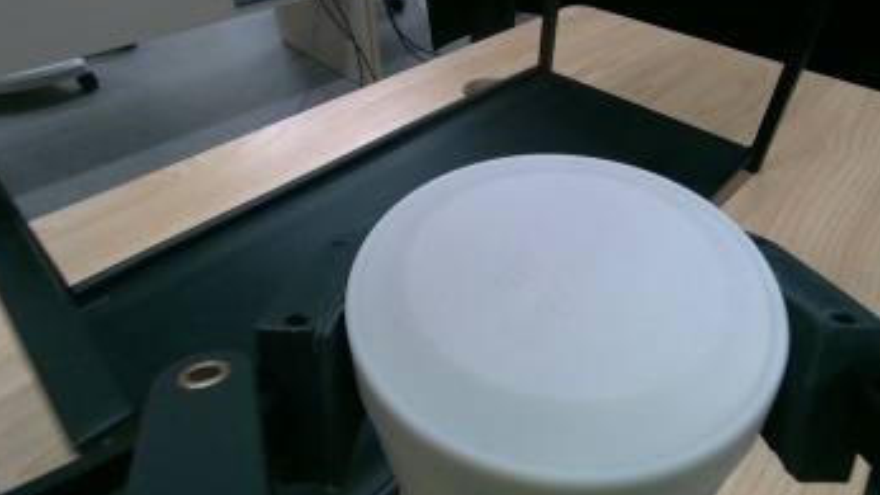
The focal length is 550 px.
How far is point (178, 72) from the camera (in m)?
1.99
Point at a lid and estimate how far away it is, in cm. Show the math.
Pixel: (569, 316)
Endpoints: (348, 318), (784, 318)
Size in pixels = 784 − 348 = 436 px
Actual size ≈ 5.4 cm
Depth = focal length × actual size / size in pixels = 550 × 5.4 / 436 = 6.8 cm
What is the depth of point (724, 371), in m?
0.06
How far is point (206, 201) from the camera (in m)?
0.38
